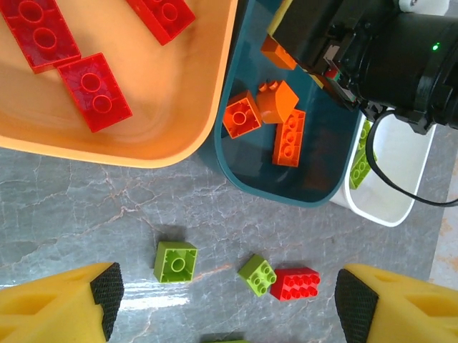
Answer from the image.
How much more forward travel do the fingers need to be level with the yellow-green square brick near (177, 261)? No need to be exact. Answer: Roughly 0.13m ahead of the tips.
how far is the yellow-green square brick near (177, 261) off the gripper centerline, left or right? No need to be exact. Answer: That's 0.05m left.
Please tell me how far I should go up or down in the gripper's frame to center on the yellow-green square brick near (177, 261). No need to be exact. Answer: Go 0.11m down.
